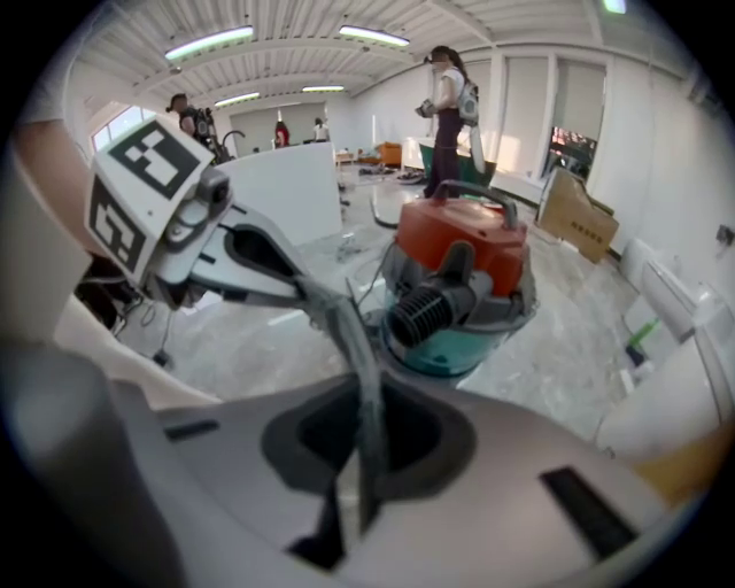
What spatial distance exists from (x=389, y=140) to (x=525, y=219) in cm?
475.5

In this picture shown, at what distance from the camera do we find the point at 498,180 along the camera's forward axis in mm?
2464

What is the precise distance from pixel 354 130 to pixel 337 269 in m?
6.968

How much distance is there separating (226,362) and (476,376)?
86.9cm

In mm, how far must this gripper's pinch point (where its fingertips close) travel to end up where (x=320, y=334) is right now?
520

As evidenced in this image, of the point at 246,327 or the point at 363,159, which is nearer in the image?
the point at 246,327

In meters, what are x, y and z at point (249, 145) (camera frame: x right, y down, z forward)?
(-4.338, -5.046, 4.288)

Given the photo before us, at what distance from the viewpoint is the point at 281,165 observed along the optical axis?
0.761 m

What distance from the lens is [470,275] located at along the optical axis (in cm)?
17.5

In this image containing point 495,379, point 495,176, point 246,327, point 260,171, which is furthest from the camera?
point 495,176

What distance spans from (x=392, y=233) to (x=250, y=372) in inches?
43.24

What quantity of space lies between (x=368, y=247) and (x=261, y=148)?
7.138 metres

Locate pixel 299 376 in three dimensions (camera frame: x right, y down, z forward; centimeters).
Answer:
(-22.7, 27.5, 47.8)

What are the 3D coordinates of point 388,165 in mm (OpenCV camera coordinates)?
(454, -3369, 4193)

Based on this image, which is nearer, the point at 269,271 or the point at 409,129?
the point at 269,271

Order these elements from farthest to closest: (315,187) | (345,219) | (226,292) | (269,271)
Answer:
(345,219) → (315,187) → (269,271) → (226,292)

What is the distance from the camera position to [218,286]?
10.7 cm

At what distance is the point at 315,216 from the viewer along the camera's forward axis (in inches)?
41.43

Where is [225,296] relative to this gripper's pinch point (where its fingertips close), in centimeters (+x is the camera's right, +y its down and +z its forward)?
(-11.7, -4.5, 1.3)

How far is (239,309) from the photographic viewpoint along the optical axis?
67.6cm

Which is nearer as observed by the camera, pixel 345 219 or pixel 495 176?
pixel 345 219

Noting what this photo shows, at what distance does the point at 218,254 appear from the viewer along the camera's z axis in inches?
4.31

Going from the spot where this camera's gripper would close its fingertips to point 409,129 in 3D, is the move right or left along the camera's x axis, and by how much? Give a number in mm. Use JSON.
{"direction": "right", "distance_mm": 983}

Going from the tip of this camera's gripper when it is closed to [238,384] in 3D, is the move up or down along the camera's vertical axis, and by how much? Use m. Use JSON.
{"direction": "down", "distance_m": 0.268}

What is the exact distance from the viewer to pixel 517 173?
2.148 meters

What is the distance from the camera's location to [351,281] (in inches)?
32.07

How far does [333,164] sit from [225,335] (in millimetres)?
1081
